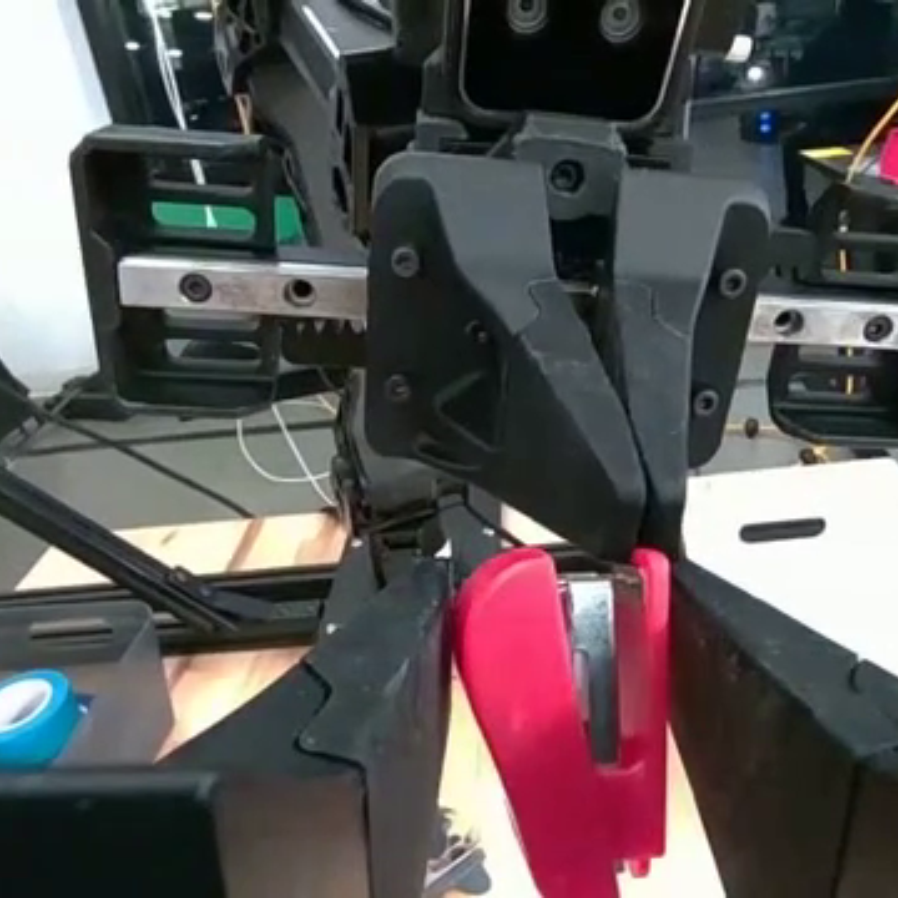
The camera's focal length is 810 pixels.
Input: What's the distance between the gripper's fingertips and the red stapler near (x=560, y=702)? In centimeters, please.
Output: about 1.9 cm
